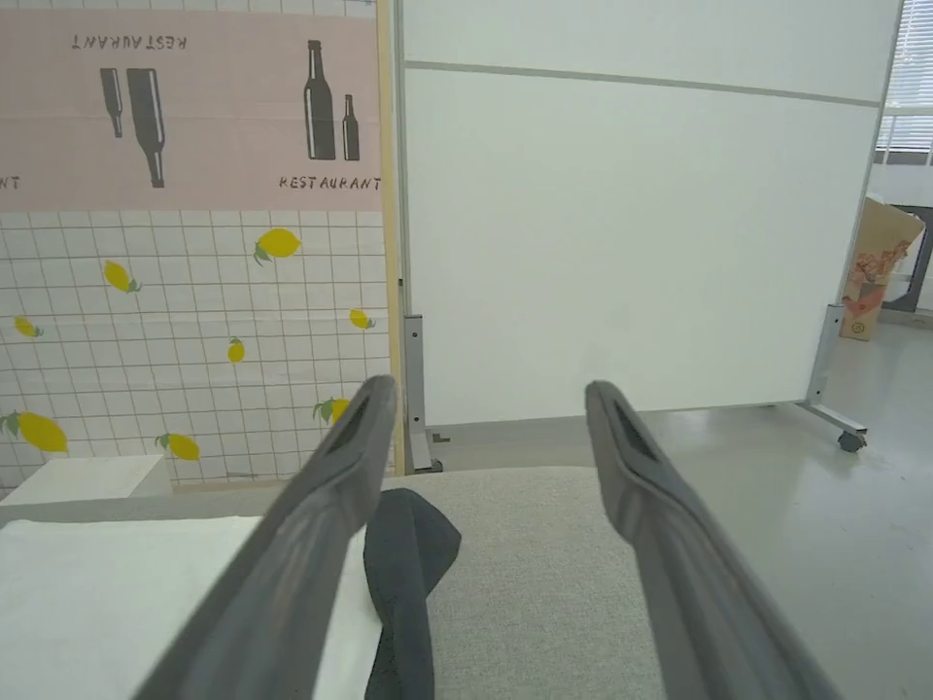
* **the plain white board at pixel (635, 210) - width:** 77.9 cm
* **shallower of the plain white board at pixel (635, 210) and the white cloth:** the white cloth
